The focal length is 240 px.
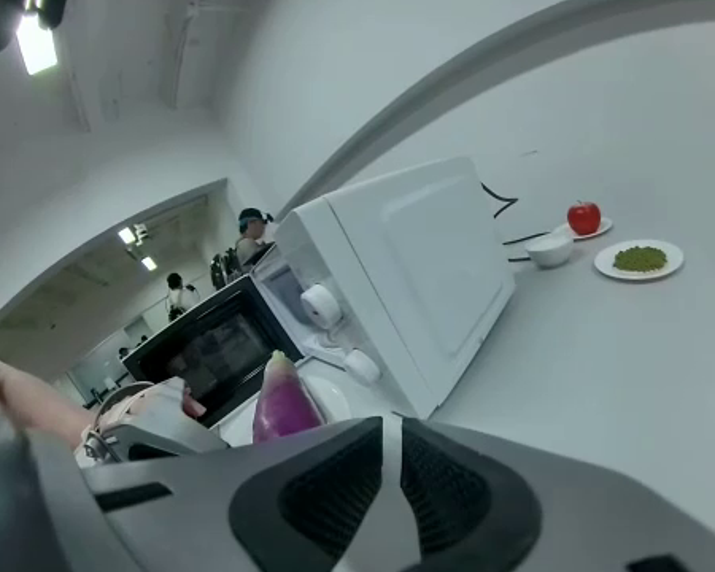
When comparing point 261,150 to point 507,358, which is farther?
point 261,150

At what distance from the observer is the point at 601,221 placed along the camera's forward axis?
41.2cm

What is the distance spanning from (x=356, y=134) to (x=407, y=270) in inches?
57.00

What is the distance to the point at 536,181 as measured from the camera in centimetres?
90.0

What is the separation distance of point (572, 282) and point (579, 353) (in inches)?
7.23

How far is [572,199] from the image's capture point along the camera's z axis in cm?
80.7

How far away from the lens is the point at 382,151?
1438mm

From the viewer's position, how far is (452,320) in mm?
259

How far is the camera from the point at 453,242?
27.1 cm

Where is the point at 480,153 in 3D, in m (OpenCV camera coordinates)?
(0.596, -0.683, 1.031)

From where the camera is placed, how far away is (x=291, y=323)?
0.576 meters

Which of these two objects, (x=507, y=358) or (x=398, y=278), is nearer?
(x=398, y=278)

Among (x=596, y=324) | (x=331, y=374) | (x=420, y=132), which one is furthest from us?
(x=420, y=132)

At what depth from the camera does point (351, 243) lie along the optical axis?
19.9cm

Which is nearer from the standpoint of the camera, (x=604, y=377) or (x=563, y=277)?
(x=604, y=377)

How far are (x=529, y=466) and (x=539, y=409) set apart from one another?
195 millimetres

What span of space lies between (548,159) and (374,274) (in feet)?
3.846

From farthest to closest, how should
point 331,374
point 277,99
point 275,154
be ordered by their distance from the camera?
point 275,154 > point 277,99 > point 331,374

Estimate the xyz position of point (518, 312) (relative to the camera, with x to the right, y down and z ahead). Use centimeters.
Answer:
(26.2, 4.1, 33.6)

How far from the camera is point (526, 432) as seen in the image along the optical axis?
0.168 meters

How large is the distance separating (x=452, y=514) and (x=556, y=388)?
8.73 inches

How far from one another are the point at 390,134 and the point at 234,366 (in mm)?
1447

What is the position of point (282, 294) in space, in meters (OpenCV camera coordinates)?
(-0.180, 0.020, 0.570)
